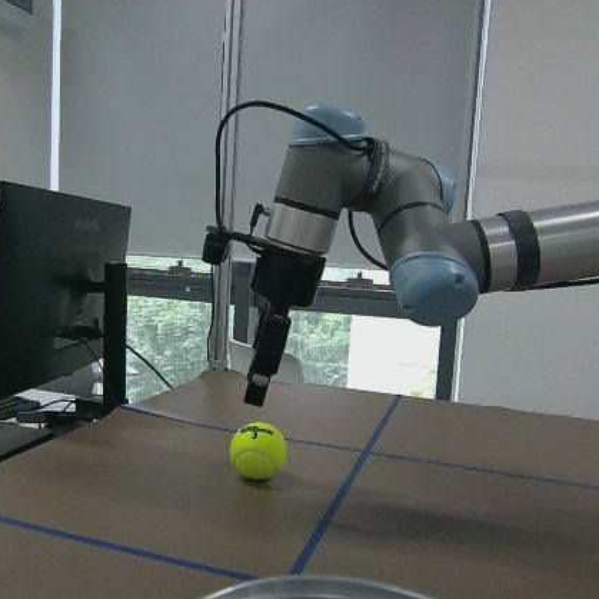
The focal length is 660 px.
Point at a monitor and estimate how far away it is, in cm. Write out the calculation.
Location: (56, 268)
Edges: (52, 379), (70, 195)
Span in pixels = sqrt((70 - 52)**2 + (379 - 195)**2) = 185 px
Real span ~ 31.2 cm
Depth = focal length * real span / span in pixels = 660 * 31.2 / 185 = 111.3 cm
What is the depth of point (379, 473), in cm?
84.8
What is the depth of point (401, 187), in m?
0.697
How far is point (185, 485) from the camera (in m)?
0.768
